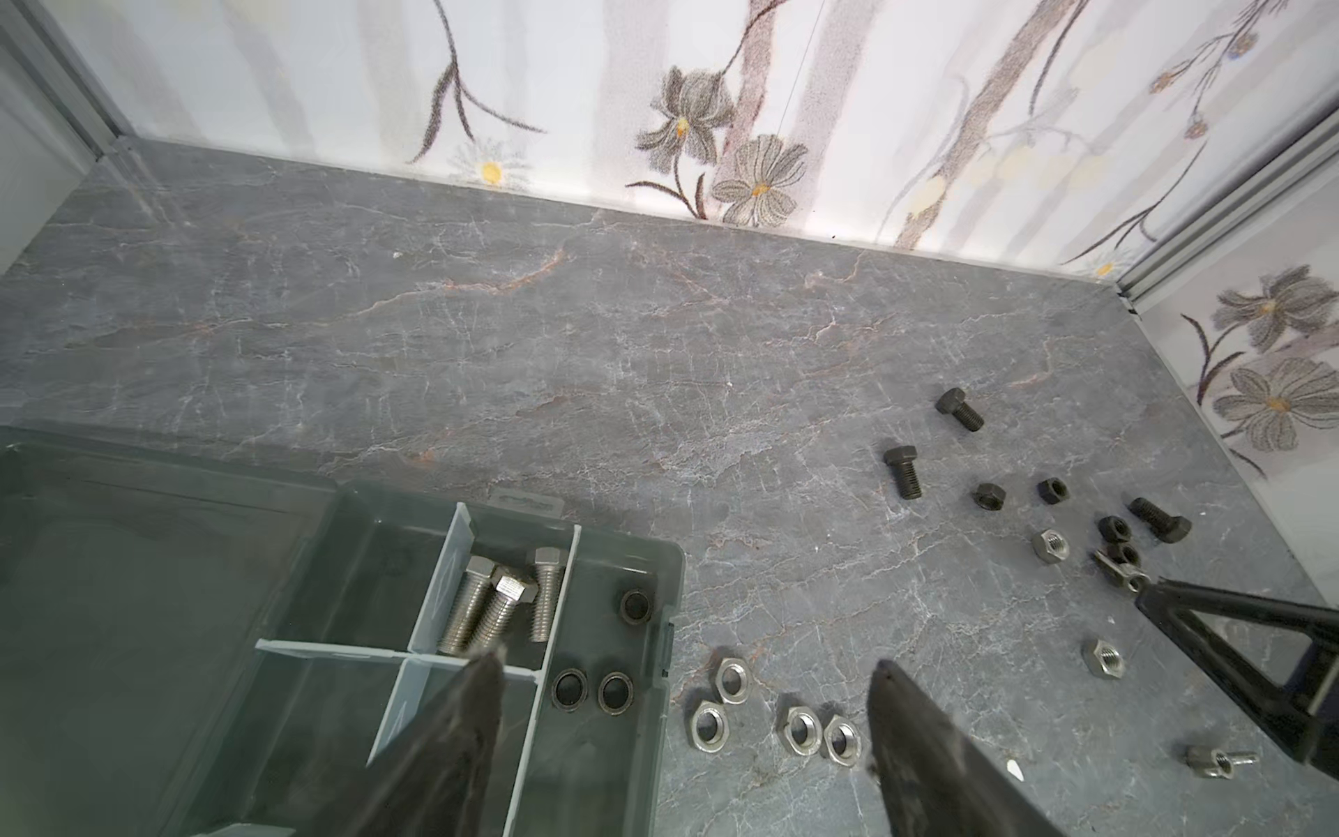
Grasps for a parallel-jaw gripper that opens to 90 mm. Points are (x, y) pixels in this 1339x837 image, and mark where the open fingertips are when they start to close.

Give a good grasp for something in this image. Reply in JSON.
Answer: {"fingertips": [[696, 789], [737, 631]]}

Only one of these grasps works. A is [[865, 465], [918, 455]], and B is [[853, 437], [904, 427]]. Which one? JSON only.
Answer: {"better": "A", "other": "misses"}

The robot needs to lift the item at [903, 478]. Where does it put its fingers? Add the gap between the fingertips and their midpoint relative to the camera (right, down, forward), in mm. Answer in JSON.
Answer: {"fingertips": [[875, 476], [919, 465]], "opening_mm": 49, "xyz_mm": [183, 46, 403]}

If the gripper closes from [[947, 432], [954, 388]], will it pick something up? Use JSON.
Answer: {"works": true}

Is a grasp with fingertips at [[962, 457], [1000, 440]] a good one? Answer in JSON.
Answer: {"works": false, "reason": "misses"}

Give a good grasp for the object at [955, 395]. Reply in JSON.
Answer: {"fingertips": [[925, 393], [992, 438]]}

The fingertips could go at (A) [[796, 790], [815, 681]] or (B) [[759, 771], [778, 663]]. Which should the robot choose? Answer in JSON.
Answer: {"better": "A", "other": "slips"}

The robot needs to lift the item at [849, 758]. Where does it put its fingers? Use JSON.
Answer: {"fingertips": [[816, 693], [816, 782]]}

